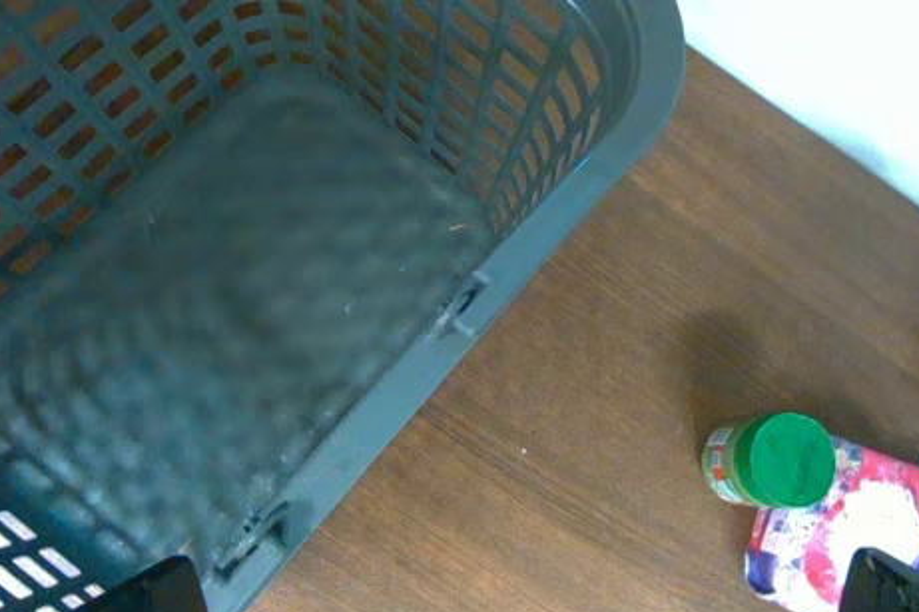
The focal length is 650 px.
Where would you grab the green lid, its left or right side, to pull it in toward the middle of the image?
Answer: left
If the green lid were pushed sideways toward the image's middle, would it go left or right?
Answer: left
